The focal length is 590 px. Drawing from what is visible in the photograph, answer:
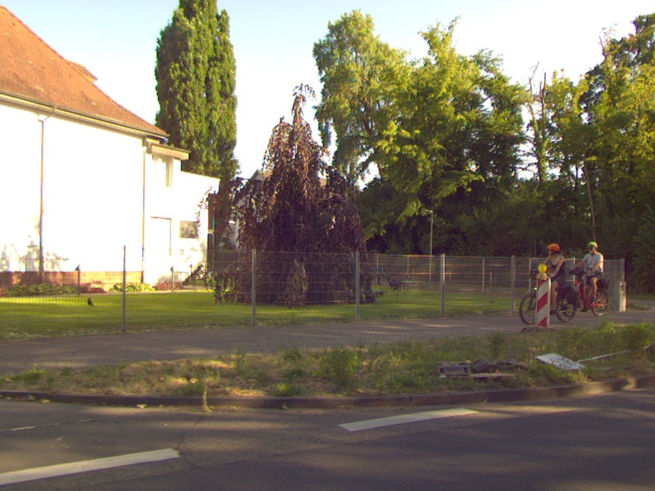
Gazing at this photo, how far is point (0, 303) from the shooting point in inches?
588

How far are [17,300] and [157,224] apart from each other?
13227mm

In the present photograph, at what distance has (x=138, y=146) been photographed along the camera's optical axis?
2771cm

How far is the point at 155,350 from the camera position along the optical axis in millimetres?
8474

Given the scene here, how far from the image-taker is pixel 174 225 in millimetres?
29717

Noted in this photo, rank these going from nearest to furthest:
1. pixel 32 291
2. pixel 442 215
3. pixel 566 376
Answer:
pixel 566 376 → pixel 32 291 → pixel 442 215

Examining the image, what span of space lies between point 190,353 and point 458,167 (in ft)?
105

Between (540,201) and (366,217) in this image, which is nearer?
(540,201)

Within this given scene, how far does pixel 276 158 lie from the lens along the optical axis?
785 inches

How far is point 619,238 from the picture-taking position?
2951cm

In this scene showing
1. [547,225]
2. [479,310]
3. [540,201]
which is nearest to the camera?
[479,310]

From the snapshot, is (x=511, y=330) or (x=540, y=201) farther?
(x=540, y=201)

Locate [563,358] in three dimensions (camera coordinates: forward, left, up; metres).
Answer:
(7.76, -3.13, -1.44)

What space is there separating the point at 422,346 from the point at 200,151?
121 ft

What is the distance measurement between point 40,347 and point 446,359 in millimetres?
5795

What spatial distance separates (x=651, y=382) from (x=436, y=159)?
3210 cm

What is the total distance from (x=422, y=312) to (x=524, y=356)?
6.06m

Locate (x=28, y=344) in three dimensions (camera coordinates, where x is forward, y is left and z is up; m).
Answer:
(8.92, 4.42, -1.41)

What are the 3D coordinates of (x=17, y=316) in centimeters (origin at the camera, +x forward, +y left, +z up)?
(1187, 609, -134)

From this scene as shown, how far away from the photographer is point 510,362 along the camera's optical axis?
24.2 ft

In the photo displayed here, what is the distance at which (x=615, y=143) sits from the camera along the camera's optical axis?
38.4 m

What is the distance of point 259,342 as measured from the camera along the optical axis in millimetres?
9311

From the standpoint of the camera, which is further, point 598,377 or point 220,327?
point 220,327
